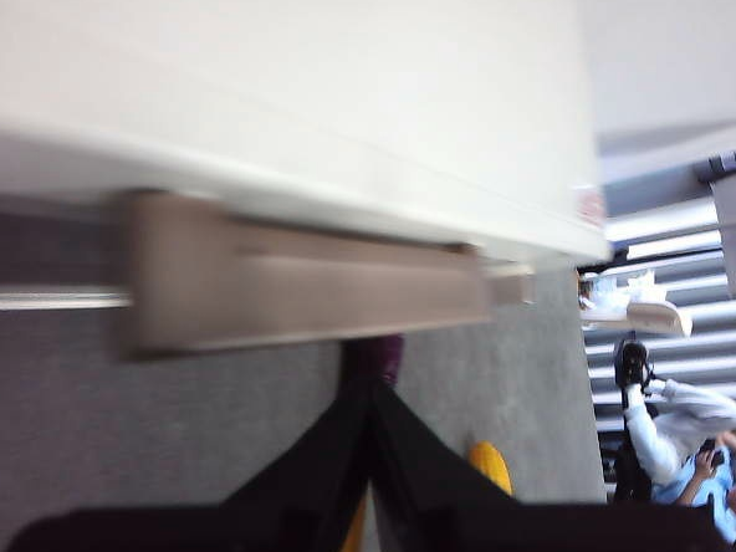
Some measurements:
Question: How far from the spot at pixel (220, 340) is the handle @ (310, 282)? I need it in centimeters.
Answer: 2.6

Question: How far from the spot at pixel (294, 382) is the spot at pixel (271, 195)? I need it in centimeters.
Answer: 29.9

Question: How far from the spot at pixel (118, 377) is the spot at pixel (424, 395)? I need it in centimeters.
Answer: 30.5

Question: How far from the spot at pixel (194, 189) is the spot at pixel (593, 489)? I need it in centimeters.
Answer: 97.0

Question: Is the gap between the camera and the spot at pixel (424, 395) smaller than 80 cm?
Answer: Yes

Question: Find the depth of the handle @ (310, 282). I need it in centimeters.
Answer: 11.7

